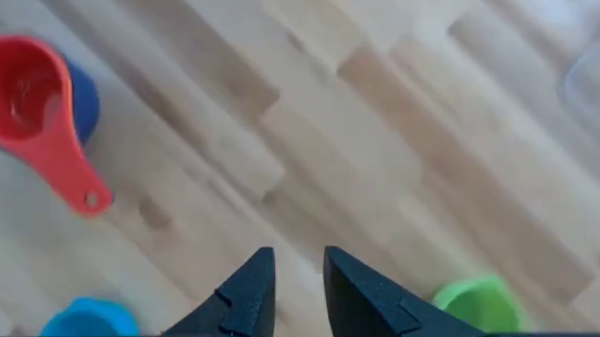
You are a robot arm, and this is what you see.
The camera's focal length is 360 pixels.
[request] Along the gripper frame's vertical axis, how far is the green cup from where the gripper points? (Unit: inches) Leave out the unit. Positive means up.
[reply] -4.7
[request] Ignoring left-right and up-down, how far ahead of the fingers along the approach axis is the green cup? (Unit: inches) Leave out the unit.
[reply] 5.7
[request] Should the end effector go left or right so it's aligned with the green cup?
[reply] right
